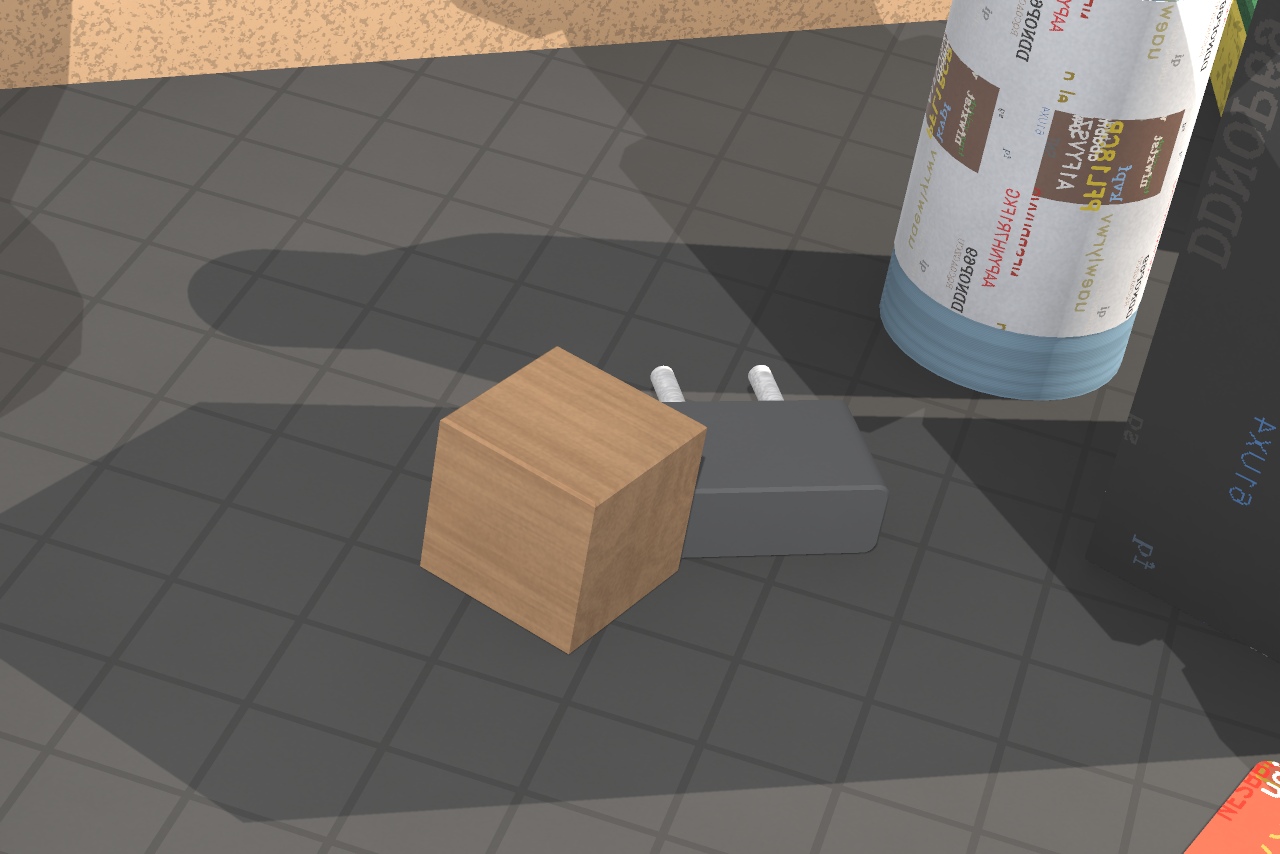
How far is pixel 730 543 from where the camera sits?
49.2 cm

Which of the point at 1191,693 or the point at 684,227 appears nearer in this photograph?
the point at 1191,693

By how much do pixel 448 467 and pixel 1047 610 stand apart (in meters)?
0.111

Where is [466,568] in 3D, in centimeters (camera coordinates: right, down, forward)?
(-2.9, 2.4, 47.2)

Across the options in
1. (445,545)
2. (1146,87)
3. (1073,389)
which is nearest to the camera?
(445,545)

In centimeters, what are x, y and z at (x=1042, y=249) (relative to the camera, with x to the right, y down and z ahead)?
(7.5, -3.3, 53.0)

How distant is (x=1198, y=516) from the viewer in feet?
1.610

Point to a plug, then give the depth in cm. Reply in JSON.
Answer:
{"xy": [778, 475], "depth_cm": 49.1}

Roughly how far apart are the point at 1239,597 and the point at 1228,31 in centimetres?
21.0

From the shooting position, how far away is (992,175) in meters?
0.526

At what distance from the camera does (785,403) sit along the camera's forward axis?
50.9 cm

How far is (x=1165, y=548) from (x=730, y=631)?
0.081m

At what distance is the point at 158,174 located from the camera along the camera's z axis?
1.865 ft

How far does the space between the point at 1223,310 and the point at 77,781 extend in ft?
0.659

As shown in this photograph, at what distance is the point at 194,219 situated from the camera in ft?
1.827

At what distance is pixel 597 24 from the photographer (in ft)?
2.094

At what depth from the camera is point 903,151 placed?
0.623 metres

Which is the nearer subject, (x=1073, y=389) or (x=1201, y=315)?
(x=1201, y=315)
